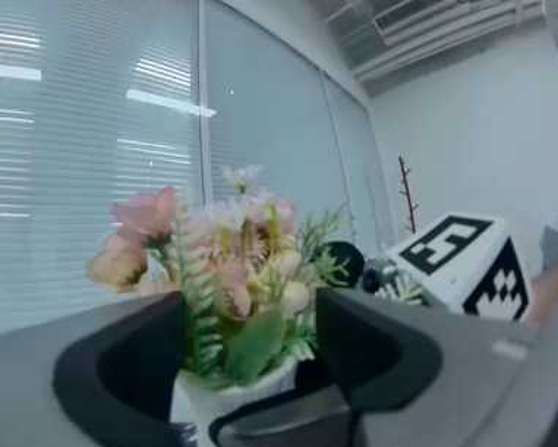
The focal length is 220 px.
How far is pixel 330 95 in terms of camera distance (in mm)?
1583

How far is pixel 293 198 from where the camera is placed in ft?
3.54

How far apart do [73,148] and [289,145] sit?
0.94 meters

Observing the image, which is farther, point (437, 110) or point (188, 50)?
point (437, 110)

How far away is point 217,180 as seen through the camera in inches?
29.68

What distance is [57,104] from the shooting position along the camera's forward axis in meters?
0.35

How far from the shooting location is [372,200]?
6.397ft

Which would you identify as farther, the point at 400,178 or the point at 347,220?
the point at 400,178

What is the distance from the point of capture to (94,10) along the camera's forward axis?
1.230ft

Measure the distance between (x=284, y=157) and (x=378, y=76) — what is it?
6.861ft

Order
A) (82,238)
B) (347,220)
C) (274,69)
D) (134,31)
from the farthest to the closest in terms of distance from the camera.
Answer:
(347,220) > (274,69) > (134,31) > (82,238)

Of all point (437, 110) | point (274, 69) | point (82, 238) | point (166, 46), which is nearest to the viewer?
point (82, 238)

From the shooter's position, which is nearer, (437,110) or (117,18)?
(117,18)

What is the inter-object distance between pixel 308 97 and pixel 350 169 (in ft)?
2.10

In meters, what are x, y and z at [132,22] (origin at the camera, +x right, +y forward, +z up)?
(-0.519, 0.488, 0.732)

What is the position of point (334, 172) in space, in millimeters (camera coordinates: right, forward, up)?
(377, 1445, 334)

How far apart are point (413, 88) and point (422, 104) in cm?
22.7

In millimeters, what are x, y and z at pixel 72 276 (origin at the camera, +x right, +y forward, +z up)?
(-494, 402, -153)

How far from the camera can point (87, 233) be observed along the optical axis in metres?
0.43

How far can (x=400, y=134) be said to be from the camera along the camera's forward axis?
2274 millimetres

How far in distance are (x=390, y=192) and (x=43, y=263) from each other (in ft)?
9.01

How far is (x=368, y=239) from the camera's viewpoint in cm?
177.7

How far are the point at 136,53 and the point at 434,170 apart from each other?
2.73 m
